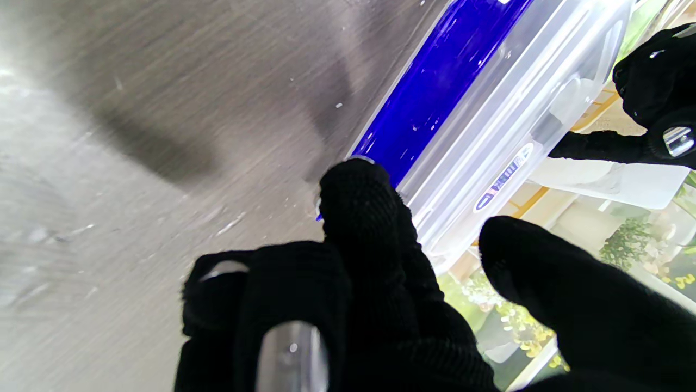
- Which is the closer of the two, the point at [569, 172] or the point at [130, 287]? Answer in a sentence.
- In the comparison between the point at [569, 172] and the point at [130, 287], the closer to the camera is the point at [130, 287].
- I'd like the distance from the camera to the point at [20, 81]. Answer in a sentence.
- Measured from the camera, the point at [20, 81] is 7.5 cm away.
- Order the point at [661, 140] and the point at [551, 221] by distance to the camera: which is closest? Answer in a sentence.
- Between the point at [661, 140] and the point at [551, 221], the one that comes first in depth is the point at [661, 140].
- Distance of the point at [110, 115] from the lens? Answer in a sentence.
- The scene depth at the point at [110, 115] is 9.3 cm.
